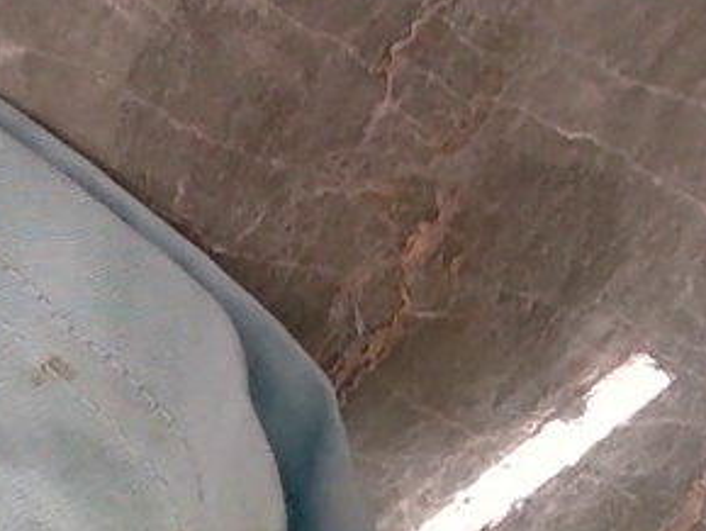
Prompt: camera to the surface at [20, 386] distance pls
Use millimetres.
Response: 114 millimetres

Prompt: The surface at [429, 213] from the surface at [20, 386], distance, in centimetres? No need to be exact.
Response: 5 centimetres

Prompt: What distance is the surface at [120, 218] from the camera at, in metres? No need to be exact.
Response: 0.11 metres

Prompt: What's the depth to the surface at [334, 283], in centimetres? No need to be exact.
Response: 11 centimetres

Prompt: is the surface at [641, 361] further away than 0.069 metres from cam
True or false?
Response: true

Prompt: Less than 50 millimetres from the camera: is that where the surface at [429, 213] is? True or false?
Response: false

